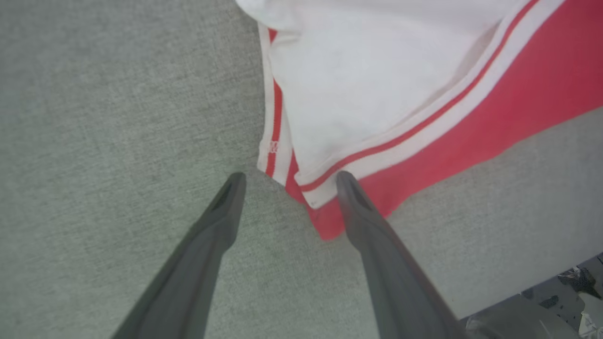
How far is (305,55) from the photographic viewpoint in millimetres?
107

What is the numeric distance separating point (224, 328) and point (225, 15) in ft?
0.54

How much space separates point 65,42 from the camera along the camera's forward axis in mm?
101

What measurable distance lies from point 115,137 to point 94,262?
66 mm

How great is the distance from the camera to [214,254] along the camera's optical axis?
7.4 centimetres

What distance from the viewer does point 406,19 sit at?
10.7 cm

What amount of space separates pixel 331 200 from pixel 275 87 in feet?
0.20

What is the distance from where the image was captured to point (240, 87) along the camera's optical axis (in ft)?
0.36

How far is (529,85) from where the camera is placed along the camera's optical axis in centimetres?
11.7

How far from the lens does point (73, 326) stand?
0.384 feet

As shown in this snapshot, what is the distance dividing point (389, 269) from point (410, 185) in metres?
0.07

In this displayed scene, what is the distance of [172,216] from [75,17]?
0.345ft

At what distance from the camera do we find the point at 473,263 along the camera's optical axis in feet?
0.47

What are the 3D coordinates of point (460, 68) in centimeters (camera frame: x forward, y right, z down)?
(11.2, 8.0, -4.8)

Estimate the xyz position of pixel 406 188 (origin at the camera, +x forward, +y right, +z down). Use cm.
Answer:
(12.2, 5.6, 1.4)

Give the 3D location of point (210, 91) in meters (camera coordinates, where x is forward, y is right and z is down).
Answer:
(0.108, -0.043, -0.034)

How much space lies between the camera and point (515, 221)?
141mm

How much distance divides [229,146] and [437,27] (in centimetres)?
11.7

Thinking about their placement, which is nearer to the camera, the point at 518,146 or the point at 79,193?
the point at 79,193

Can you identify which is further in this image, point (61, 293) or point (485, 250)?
point (485, 250)
